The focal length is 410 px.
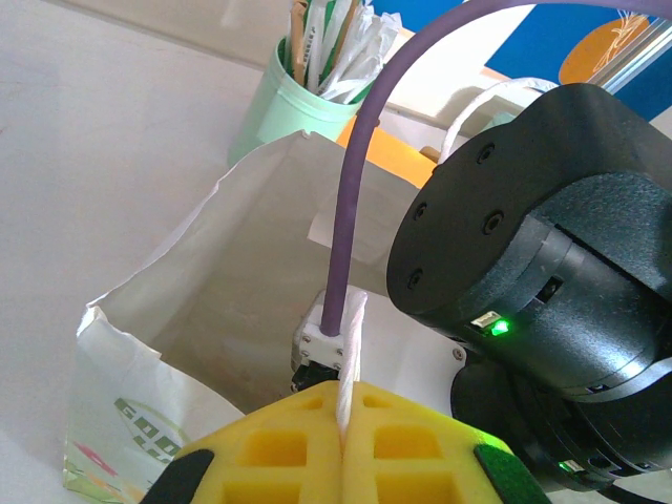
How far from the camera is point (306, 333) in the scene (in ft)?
0.532

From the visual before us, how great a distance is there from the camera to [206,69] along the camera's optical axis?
1.891ft

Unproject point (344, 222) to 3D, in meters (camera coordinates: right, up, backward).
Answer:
(0.003, 0.010, -0.135)

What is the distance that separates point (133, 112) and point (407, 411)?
506 mm

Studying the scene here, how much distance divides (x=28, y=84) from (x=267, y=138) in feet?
0.833

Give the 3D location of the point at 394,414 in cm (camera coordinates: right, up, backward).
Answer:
(1.1, -3.0, -7.5)

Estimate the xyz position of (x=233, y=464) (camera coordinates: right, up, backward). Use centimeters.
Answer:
(-1.5, -3.1, -6.0)

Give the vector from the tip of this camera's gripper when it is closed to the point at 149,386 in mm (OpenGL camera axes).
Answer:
(-54, -3, -21)

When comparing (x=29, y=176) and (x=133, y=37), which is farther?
(x=133, y=37)

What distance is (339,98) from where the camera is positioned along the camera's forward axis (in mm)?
397

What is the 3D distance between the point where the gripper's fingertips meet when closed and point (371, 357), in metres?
0.077

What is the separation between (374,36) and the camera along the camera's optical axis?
366mm

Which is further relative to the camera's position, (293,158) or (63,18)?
(63,18)

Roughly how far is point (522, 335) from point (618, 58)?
3.173ft

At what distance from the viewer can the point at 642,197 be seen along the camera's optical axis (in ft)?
0.253

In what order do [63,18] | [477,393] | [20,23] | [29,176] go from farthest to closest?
[63,18]
[20,23]
[29,176]
[477,393]

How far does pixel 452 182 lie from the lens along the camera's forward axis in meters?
0.118

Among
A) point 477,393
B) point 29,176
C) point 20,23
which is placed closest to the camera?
point 477,393

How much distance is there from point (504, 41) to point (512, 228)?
789 millimetres

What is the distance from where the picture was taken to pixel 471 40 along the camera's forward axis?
71.4 centimetres

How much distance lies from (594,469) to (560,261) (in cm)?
9.7

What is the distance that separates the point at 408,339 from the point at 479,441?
11.9 cm

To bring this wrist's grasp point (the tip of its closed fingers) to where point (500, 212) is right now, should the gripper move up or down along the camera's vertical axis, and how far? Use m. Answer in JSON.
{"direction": "up", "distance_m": 0.044}

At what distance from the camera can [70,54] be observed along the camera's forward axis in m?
0.475

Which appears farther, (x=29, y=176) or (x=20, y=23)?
(x=20, y=23)

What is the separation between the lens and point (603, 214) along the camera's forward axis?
0.262 feet

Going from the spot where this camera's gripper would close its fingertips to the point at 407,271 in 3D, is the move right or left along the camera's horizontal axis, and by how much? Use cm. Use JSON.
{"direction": "right", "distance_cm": 1.8}
